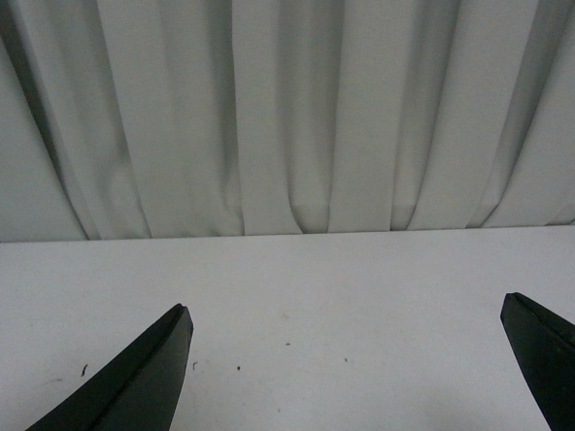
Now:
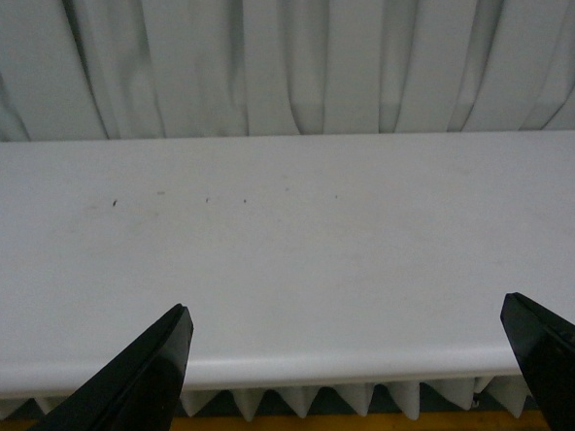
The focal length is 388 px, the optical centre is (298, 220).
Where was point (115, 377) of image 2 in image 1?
on the gripper
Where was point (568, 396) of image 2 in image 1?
on the gripper
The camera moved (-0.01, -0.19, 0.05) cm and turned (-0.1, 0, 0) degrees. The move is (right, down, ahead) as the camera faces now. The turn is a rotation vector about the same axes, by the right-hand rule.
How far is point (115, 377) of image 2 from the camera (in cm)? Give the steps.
In image 1: it moves with the camera, so can't triangulate
Depth by eye ≈ 7.3 cm
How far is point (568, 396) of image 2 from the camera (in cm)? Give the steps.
In image 1: it moves with the camera, so can't triangulate
Depth by eye ≈ 7.8 cm
